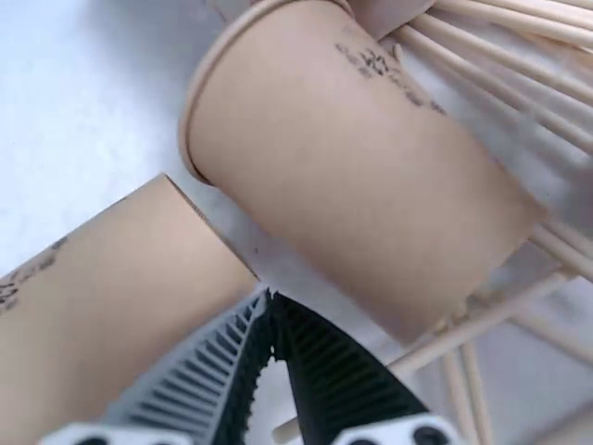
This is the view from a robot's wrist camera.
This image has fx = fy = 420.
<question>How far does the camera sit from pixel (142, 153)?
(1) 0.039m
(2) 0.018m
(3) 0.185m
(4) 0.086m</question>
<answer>3</answer>
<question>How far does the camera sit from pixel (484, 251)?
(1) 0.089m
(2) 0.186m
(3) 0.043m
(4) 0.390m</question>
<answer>1</answer>
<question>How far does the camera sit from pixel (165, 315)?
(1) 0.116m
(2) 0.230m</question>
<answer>1</answer>
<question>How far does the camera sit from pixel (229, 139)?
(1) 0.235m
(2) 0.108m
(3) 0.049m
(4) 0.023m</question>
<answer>2</answer>
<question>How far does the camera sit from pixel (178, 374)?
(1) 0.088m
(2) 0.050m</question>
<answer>1</answer>
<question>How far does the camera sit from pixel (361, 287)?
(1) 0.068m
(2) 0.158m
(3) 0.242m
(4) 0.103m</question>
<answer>4</answer>
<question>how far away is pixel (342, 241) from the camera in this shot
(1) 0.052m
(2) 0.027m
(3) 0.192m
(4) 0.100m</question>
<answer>4</answer>
